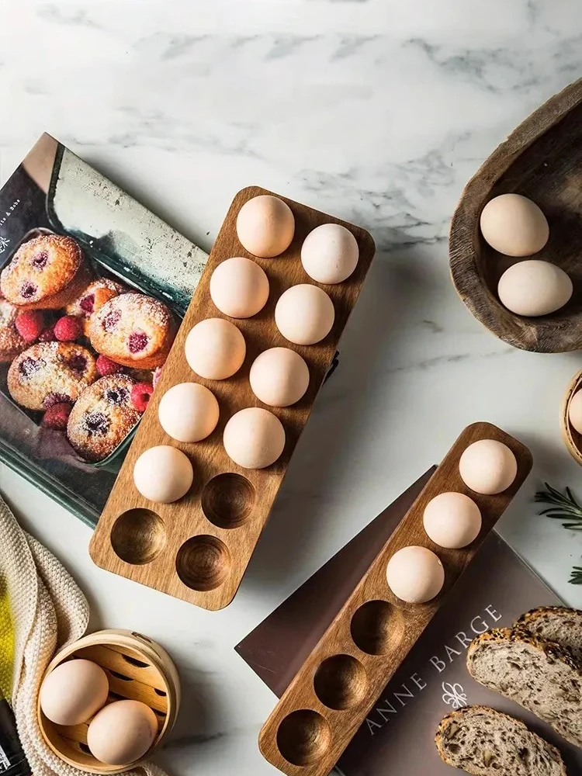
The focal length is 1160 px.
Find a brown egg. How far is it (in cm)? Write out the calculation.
Position in the image: (122, 732)
Edge pixels: (91, 753), (153, 711)
Span in the image = sqrt((153 - 91)**2 + (753 - 711)**2) = 75 px
Real span ~ 5.6 cm
Distance from the camera = focal length * real span / span in the image = 1160 * 5.6 / 75 = 86.6 cm
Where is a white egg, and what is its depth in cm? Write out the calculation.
Position in the image: (534, 288)
Edge pixels: (497, 289), (573, 287)
Span in the image = sqrt((573 - 497)**2 + (289 - 287)**2) = 76 px
Real span ~ 5.5 cm
Distance from the camera = focal length * real span / span in the image = 1160 * 5.5 / 76 = 83.9 cm
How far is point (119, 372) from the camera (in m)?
0.921
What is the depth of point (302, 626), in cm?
92.1
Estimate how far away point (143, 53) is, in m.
0.940
